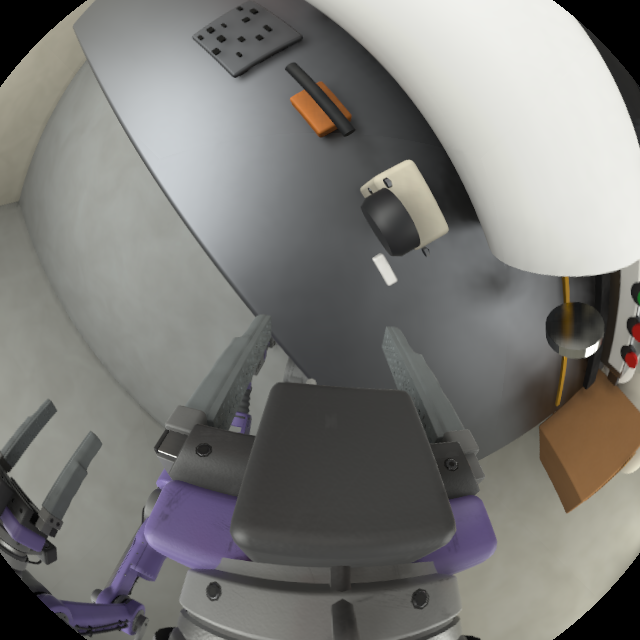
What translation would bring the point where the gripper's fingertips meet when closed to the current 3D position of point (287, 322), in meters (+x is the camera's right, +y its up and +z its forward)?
(-0.056, 0.004, 0.199)

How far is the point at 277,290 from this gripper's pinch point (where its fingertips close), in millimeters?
196

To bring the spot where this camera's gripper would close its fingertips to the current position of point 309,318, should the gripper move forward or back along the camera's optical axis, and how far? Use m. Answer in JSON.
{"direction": "forward", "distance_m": 0.194}

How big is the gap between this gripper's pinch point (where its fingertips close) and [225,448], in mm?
122

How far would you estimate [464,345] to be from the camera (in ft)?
1.223

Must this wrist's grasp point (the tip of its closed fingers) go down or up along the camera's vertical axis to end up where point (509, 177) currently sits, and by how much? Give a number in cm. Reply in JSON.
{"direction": "up", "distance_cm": 12.2}

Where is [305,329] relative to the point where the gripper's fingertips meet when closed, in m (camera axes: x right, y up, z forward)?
(-0.028, -0.007, 0.203)

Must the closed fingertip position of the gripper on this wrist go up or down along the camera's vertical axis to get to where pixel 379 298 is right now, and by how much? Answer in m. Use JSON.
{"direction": "up", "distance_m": 0.040}

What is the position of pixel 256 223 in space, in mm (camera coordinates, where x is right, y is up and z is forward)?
(-87, 133, 302)

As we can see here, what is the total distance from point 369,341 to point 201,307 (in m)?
1.141

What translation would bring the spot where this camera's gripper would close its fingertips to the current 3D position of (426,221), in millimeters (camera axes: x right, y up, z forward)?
(92, 99, 23)

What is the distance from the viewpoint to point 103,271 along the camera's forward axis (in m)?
1.143

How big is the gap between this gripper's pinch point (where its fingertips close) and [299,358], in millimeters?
239

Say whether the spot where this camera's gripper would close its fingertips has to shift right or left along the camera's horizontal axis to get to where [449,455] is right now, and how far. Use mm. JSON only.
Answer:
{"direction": "right", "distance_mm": 32}

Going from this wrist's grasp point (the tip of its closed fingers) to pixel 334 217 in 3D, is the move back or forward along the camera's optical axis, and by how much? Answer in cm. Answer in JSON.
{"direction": "forward", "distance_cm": 12.7}

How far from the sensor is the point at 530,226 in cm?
13.4

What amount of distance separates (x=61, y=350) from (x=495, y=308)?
2.670 metres

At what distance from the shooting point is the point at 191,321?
1275mm

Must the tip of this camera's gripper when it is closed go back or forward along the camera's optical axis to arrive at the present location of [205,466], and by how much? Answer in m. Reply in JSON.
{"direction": "back", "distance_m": 0.122}

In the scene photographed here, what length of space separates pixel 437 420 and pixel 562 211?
0.604 ft
